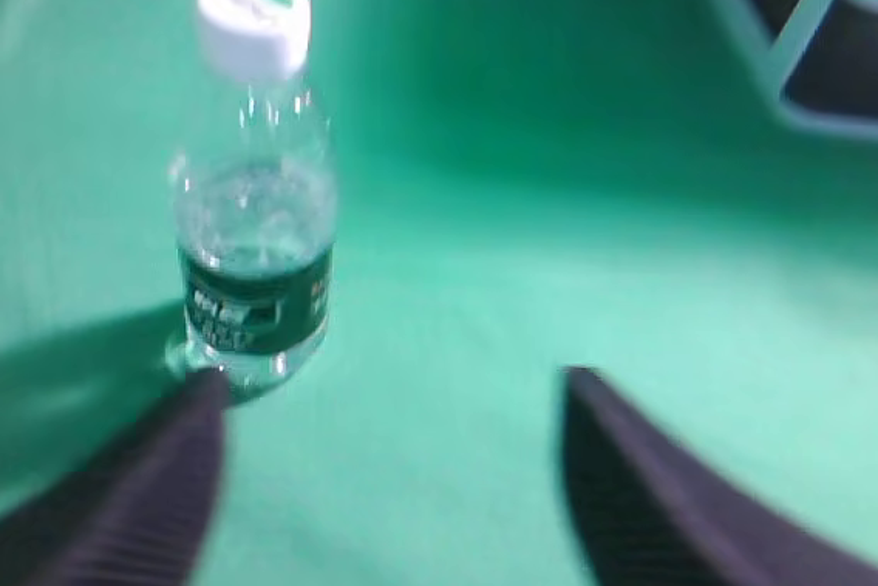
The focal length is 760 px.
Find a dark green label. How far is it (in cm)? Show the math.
Position in the image: (240, 314)
Edges: (186, 301), (326, 301)
Size in the image = 326 − 186 = 140 px
Real size ≈ 5.4 cm
Distance = focal length × real size ÷ size in the image = 760 × 5.4 ÷ 140 = 29.3 cm
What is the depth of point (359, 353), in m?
0.349
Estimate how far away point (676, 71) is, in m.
0.546
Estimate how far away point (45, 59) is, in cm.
48.0
